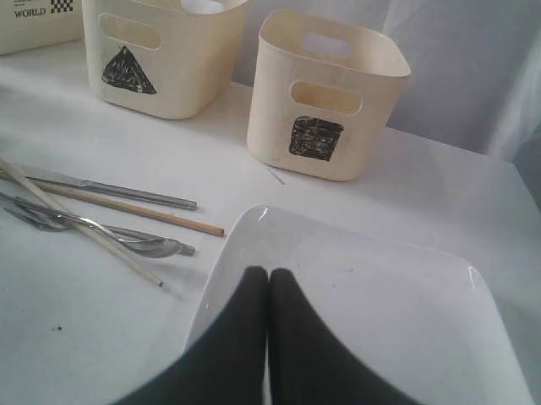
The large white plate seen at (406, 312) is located 280 millimetres from the end effector's fingertips.
